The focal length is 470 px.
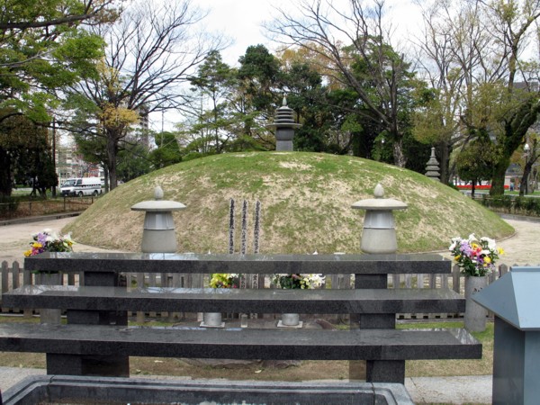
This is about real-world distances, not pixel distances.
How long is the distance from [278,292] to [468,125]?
32062 mm

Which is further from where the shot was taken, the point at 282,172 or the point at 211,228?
the point at 282,172

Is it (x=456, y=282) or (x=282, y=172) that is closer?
(x=456, y=282)

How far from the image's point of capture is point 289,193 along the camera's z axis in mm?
16328

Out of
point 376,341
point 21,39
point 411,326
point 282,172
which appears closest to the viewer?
point 376,341

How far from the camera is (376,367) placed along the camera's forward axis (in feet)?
13.1

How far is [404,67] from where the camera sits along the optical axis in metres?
38.9

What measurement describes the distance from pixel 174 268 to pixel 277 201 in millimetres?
11552

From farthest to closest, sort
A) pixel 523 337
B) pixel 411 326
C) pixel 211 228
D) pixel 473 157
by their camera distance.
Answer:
1. pixel 473 157
2. pixel 211 228
3. pixel 411 326
4. pixel 523 337

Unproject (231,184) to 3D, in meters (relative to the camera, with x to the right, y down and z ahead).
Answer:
(-1.37, -0.66, 17.00)

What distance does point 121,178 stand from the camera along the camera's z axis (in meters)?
62.6

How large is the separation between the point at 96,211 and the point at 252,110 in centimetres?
2469

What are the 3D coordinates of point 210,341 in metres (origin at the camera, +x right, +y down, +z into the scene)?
(-0.49, 1.14, 3.87)

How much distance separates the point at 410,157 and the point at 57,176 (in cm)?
2917

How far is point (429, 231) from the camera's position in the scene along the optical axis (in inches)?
606

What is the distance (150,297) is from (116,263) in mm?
513

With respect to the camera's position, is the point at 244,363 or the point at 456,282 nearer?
the point at 244,363

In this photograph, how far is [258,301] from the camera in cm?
408

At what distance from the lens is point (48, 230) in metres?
8.03

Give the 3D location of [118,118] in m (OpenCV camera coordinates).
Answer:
(-9.49, -5.26, 29.59)

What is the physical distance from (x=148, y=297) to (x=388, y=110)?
34754 millimetres

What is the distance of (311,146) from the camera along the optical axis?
40.2 m

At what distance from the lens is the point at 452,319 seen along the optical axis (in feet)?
26.6
